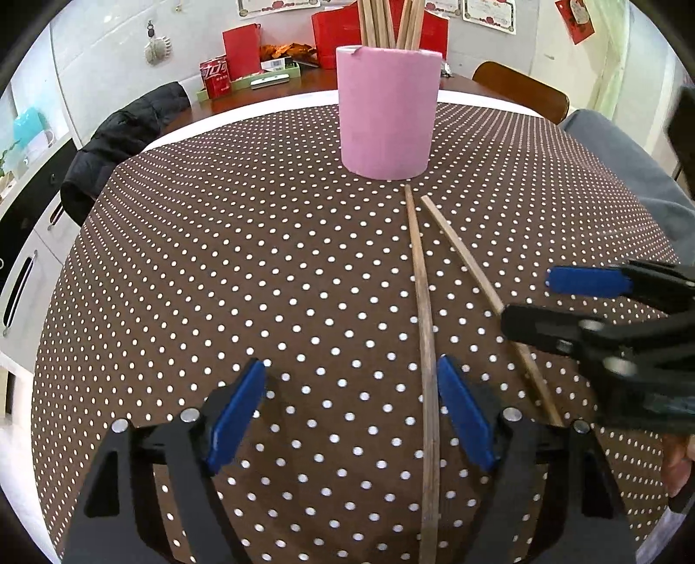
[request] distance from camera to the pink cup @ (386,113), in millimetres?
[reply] The camera is 160 millimetres from the pink cup @ (386,113).
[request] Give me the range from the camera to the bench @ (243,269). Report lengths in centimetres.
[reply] It's roughly 15.9 centimetres from the lens.
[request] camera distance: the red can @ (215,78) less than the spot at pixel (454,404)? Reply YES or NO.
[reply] NO
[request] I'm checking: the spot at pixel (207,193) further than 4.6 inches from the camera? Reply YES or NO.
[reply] YES
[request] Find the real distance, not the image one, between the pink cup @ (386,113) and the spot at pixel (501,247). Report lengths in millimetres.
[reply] Approximately 125 millimetres.
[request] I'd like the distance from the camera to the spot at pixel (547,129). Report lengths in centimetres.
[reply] Roughly 33.4 centimetres from the viewpoint.
